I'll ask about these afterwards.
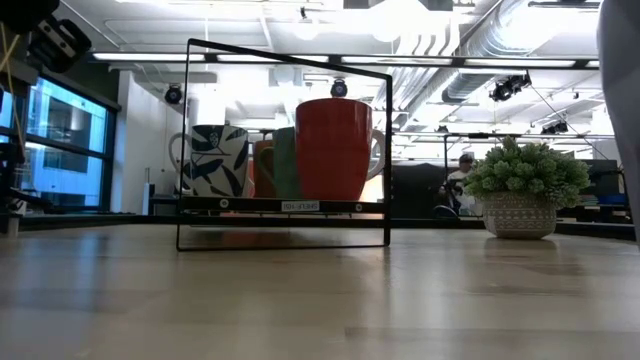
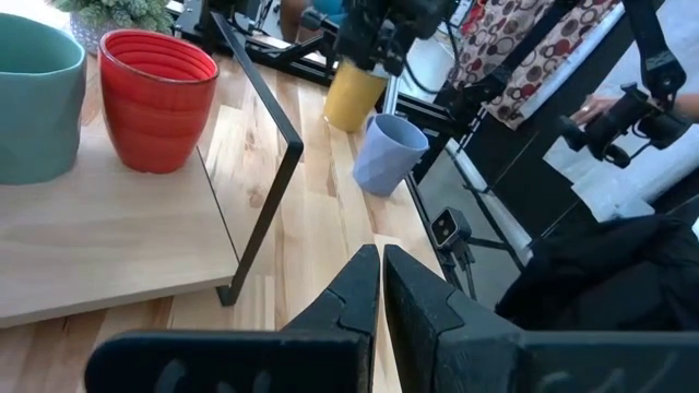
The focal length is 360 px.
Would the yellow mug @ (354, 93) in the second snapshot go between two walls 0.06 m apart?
No.
